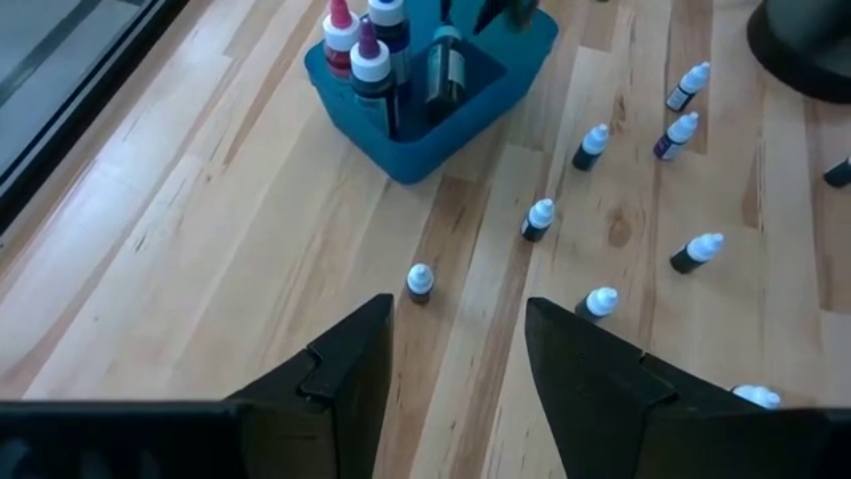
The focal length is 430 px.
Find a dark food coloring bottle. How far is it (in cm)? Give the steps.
Pixel: (698, 252)
Edges: (672, 267), (722, 236)
Size in the image = √((722 - 672)² + (267 - 236)²) = 59 px
Real size ≈ 4.4 cm
Distance from the camera = focal length · real size / size in the image = 430 · 4.4 / 59 = 32.1 cm
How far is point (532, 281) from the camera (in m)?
0.331
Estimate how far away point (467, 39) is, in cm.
42.1
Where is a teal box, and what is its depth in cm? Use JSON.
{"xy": [507, 53], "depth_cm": 40.3}
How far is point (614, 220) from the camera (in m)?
0.354
